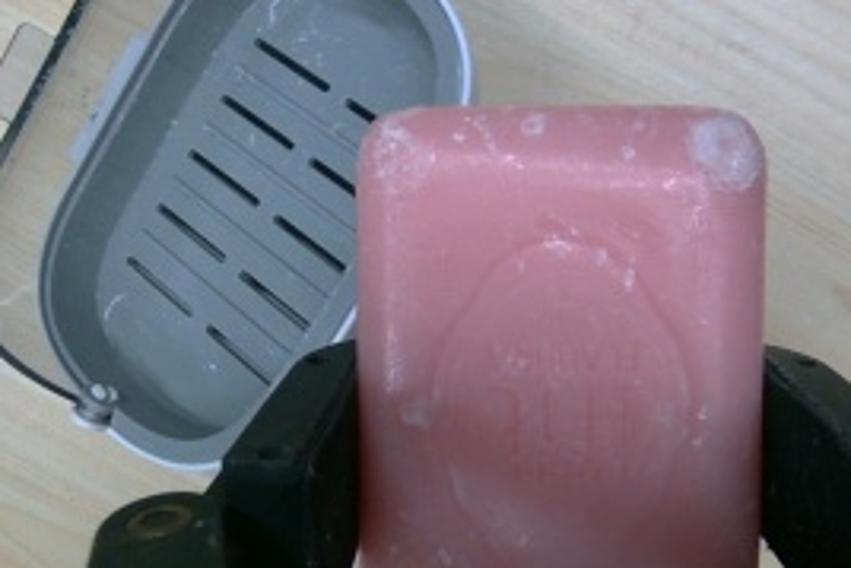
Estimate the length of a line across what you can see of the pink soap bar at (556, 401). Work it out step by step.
Physical size ≈ 4.7 cm
Endpoints: (363, 401), (760, 401)
Size in the image = 760 − 363 = 397 px
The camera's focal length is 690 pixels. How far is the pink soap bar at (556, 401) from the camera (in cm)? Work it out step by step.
Depth = focal length × physical size ÷ size in the image = 690 × 4.7 ÷ 397 = 8.2 cm
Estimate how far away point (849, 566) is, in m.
0.072
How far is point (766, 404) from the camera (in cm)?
8.6
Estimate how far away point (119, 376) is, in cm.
17.5
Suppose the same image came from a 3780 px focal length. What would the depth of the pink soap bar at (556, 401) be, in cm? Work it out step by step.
Depth = focal length × physical size ÷ size in the image = 3780 × 4.7 ÷ 397 = 44.8 cm
